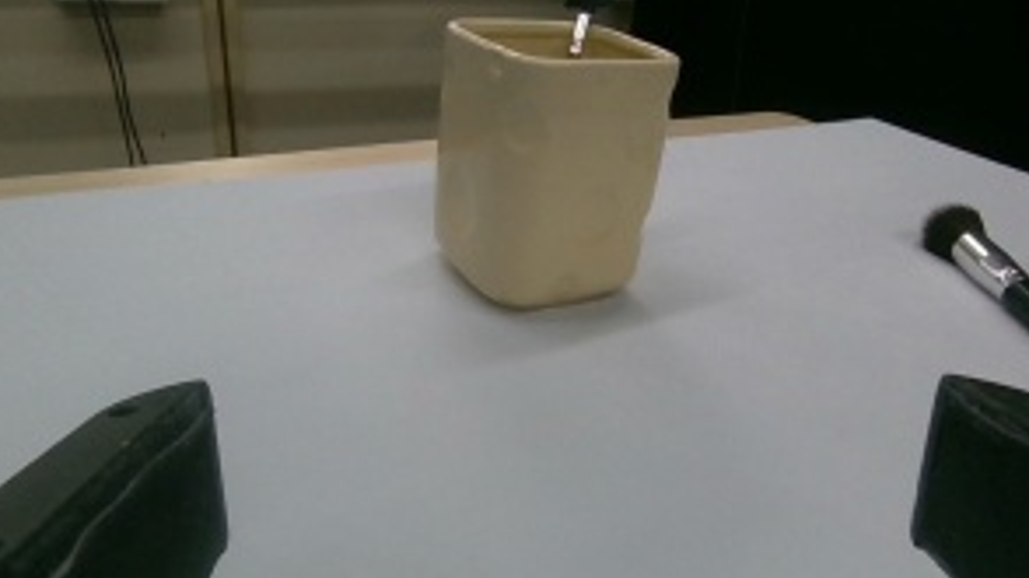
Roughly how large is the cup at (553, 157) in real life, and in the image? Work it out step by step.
Actual size ~ 13.4 cm
Endpoints: (543, 305), (563, 22)
Apparent size = sqrt((563 - 543)**2 + (305 - 22)**2) = 284 px
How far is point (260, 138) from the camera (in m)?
1.534
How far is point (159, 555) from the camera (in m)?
0.078
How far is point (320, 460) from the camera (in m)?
0.249
